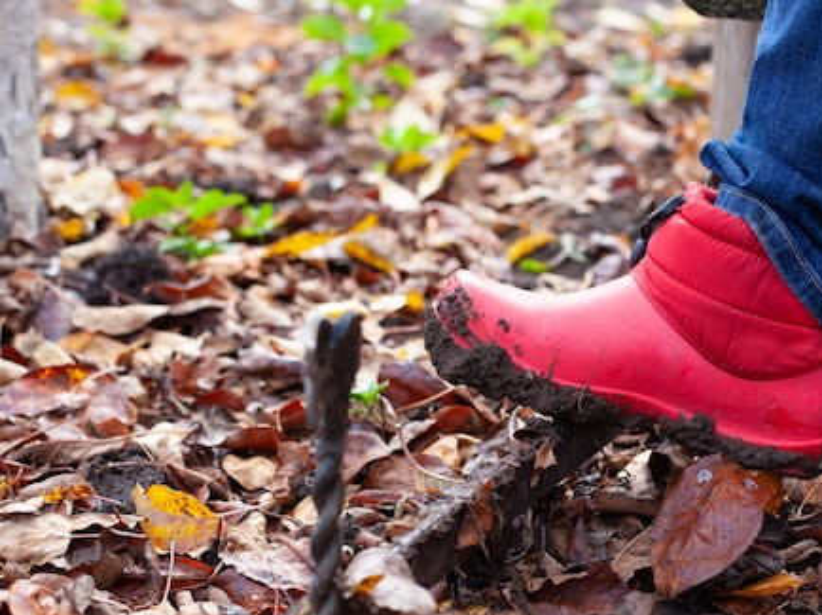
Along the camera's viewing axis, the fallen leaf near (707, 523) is 1.2 m out.
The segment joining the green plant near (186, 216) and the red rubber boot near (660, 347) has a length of 0.7 m.
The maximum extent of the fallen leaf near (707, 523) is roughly 0.1 m.
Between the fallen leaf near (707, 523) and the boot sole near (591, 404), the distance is 0.1 m.
